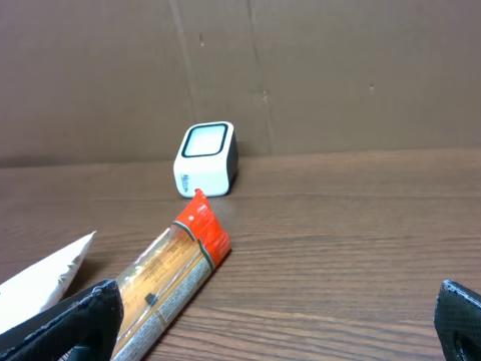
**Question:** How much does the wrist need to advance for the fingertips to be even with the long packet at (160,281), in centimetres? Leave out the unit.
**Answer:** 15.9

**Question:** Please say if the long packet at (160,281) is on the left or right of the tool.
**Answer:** left

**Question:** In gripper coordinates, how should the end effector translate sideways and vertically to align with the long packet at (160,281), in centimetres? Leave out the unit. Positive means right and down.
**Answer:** (-10.7, 13.7)

